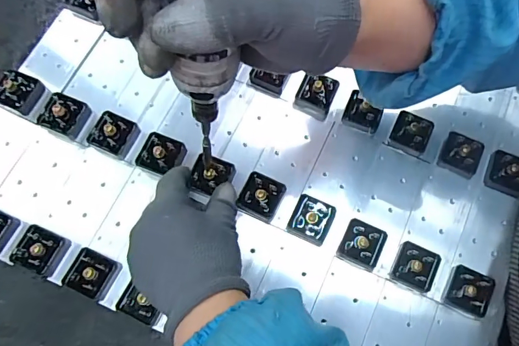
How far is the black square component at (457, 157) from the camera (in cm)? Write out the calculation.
Edge pixels: (442, 147), (479, 162)
Physical size ≈ 3.8 cm
Size in the image = sqrt((479 - 442)^2 + (162 - 147)^2) = 40 px
Focal length ≈ 420 px
Depth = focal length * physical size / size in the image = 420 * 3.8 / 40 = 39.9 cm
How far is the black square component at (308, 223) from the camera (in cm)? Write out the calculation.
Edge pixels: (320, 200), (303, 239)
Physical size ≈ 3.8 cm
Size in the image = sqrt((320 - 303)^2 + (239 - 200)^2) = 43 px
Depth = focal length * physical size / size in the image = 420 * 3.8 / 43 = 37.1 cm
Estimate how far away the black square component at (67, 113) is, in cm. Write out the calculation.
Edge pixels: (44, 106), (85, 124)
Physical size ≈ 4.2 cm
Size in the image = sqrt((85 - 44)^2 + (124 - 106)^2) = 45 px
Depth = focal length * physical size / size in the image = 420 * 4.2 / 45 = 39.2 cm
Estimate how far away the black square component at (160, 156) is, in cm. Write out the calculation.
Edge pixels: (142, 147), (181, 163)
Physical size ≈ 3.9 cm
Size in the image = sqrt((181 - 142)^2 + (163 - 147)^2) = 42 px
Depth = focal length * physical size / size in the image = 420 * 3.9 / 42 = 39.0 cm
